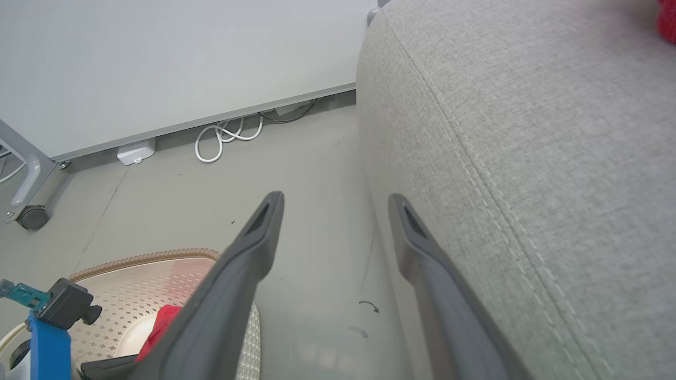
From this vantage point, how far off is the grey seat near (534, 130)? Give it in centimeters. The grey seat near (534, 130) sits about 13.0cm away.
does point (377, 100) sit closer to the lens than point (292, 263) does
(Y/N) Y
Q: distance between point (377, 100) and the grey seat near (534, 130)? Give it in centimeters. Approximately 15.6cm.
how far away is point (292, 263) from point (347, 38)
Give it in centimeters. That's roughly 50.7cm.
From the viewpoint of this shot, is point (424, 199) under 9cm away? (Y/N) N
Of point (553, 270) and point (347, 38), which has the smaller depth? The closer one is point (553, 270).
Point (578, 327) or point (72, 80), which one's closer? Point (578, 327) sits closer.
